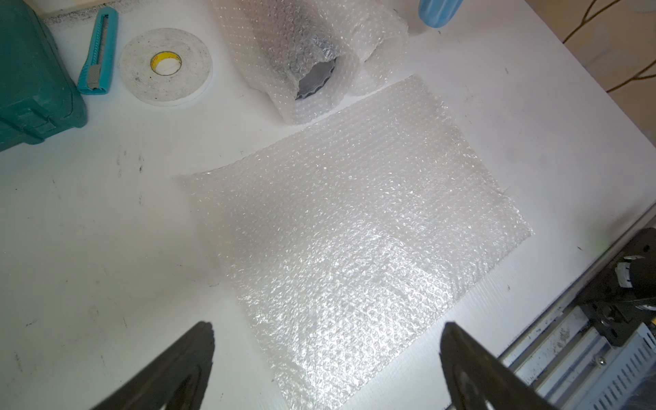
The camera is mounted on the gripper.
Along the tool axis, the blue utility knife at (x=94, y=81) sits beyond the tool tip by 279 millimeters.
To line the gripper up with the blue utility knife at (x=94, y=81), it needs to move 311 millimeters left.
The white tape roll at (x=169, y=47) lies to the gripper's left.
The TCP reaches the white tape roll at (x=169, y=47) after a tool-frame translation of 233 millimeters left, 128 millimeters up and 338 millimeters forward.
